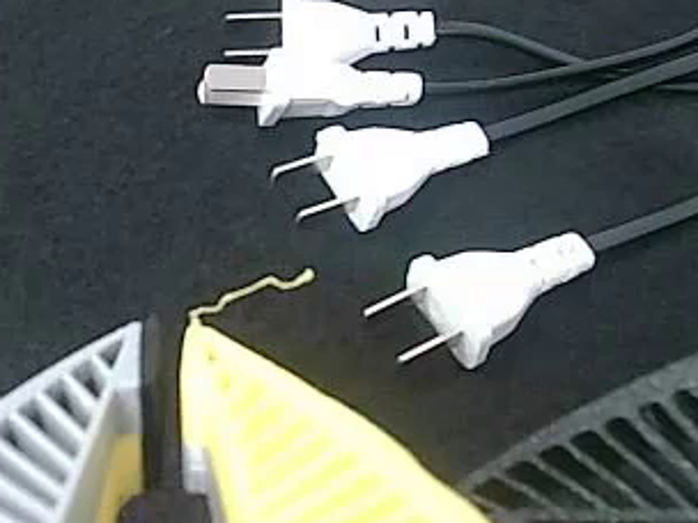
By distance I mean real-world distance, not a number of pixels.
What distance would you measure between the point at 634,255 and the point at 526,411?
0.170 feet

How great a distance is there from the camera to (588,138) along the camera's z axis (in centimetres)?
28.0

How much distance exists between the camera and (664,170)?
0.909ft

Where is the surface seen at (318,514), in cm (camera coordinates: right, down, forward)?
(-0.3, 2.4, 10.2)

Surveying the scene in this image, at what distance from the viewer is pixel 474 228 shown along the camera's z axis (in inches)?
10.32

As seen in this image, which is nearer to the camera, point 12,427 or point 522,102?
point 12,427

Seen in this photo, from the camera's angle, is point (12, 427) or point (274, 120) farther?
point (274, 120)

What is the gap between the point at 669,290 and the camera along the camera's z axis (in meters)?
0.258

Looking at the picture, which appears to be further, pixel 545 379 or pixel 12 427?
pixel 545 379

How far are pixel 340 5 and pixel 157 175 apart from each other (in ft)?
0.228

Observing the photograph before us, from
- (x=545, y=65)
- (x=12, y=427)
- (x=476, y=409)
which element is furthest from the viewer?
(x=545, y=65)

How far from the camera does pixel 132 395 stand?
0.409ft

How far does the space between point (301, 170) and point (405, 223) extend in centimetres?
3.0

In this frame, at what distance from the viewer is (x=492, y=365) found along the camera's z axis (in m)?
0.243

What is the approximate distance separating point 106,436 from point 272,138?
16.0 centimetres

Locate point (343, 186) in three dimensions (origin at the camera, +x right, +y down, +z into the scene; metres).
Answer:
(-0.001, -0.019, 0.259)

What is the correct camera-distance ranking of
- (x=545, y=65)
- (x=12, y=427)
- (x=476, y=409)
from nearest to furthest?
1. (x=12, y=427)
2. (x=476, y=409)
3. (x=545, y=65)

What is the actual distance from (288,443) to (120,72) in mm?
185

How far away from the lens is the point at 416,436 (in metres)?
0.232

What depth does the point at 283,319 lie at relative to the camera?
0.243m

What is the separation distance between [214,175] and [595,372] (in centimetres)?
10.2

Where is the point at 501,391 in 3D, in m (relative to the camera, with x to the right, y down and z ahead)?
(0.034, 0.029, 0.240)

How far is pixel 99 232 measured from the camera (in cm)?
24.8
